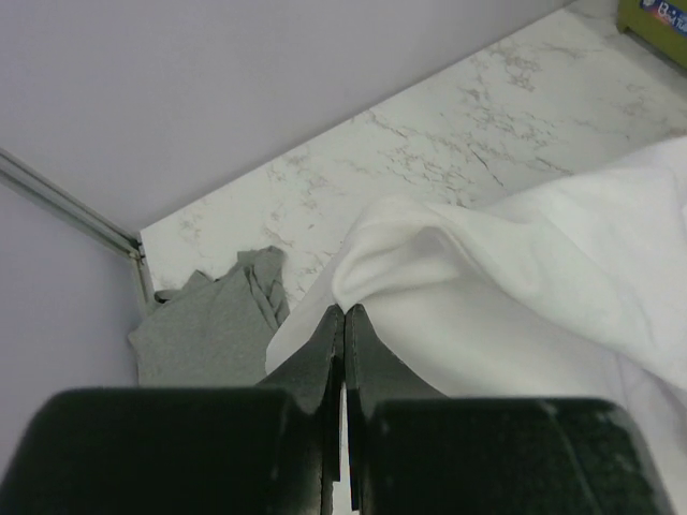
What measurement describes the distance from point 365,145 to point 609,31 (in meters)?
0.475

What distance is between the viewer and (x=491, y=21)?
29.36 inches

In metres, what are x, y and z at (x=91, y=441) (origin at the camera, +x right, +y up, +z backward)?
(-0.020, -0.014, -0.032)

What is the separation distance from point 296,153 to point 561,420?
30.65 inches

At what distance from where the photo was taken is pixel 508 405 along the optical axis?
0.034m

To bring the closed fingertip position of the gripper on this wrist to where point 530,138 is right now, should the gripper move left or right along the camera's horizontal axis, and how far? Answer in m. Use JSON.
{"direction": "right", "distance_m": 0.296}

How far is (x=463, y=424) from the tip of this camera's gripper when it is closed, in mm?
117

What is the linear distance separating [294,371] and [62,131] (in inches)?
25.97

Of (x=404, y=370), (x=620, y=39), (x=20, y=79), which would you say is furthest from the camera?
(x=620, y=39)

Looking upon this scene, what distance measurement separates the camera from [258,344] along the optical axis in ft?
1.936

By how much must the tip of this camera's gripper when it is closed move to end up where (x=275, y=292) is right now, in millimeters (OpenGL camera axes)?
(-112, -32, -497)

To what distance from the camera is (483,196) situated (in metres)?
0.656

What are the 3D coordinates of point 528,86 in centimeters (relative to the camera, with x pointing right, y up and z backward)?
(31.1, 30.0, -72.6)

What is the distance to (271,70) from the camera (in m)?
0.643

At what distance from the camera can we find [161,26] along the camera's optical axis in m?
0.530

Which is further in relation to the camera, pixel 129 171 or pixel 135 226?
pixel 135 226

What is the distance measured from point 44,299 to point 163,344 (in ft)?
0.553

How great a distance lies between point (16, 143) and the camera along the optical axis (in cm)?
56.8

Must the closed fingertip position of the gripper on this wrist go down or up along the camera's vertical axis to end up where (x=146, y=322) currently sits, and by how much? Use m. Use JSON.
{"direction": "down", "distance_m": 0.082}

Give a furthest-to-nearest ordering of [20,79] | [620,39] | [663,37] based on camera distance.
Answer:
[620,39] → [663,37] → [20,79]

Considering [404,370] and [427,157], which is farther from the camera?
[427,157]

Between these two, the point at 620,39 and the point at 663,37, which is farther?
the point at 620,39

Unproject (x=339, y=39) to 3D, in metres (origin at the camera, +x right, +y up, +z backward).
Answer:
(-0.016, 0.341, -0.649)

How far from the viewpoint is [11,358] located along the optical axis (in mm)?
454

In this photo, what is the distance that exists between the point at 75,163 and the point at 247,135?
26.4 centimetres

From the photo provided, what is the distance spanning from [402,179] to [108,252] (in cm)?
53.1

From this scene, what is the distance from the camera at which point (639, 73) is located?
68.7 cm
